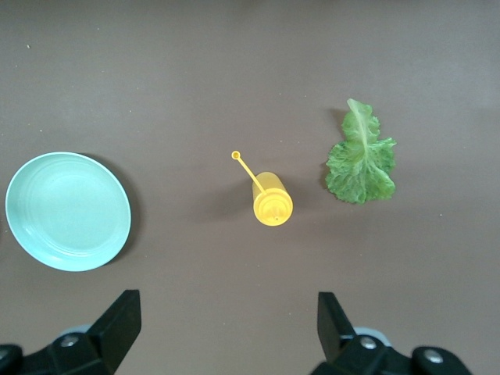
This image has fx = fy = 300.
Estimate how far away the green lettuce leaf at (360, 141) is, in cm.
48.0
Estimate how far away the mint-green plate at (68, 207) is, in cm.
47.9
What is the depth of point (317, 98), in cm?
47.4
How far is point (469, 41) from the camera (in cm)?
45.9
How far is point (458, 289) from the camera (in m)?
0.541
